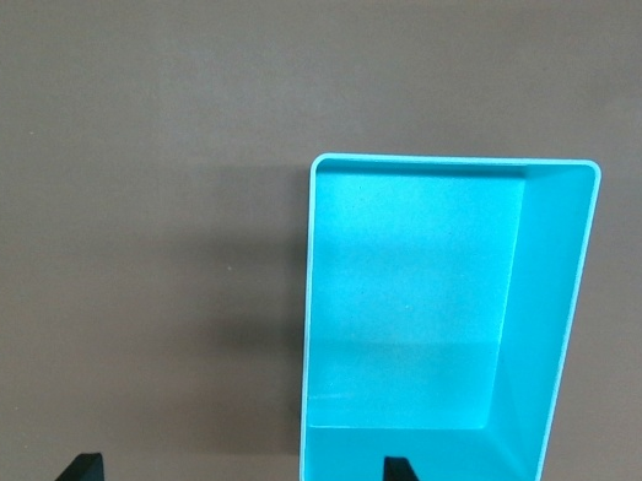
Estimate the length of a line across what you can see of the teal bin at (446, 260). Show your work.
Physical size ~ 25.3 cm
Opposite edges: (306, 319), (570, 329)
Size in pixels = sqrt((570 - 306)**2 + (329 - 319)**2) = 264 px
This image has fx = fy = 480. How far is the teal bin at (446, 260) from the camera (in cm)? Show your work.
Depth = focal length * physical size / size in pixels = 480 * 25.3 / 264 = 46.0 cm
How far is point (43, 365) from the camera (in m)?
0.536
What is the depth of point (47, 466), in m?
0.572
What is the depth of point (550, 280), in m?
0.446
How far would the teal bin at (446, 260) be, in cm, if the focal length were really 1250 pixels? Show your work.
Depth = focal length * physical size / size in pixels = 1250 * 25.3 / 264 = 119.8 cm
